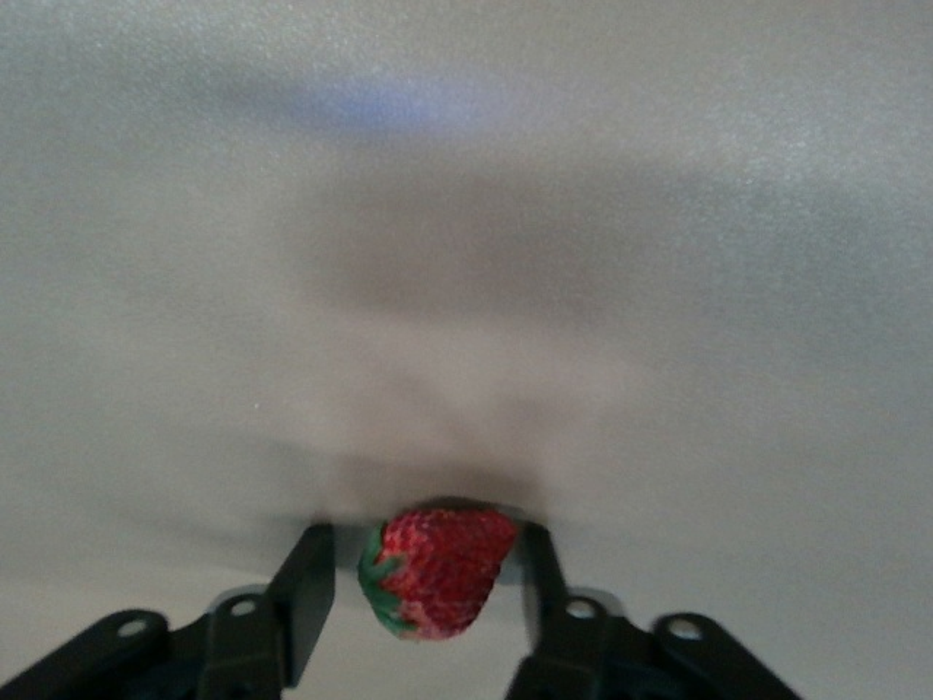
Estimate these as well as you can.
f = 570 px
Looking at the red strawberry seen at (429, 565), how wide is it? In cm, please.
3.2

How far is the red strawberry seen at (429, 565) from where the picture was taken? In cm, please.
12.9

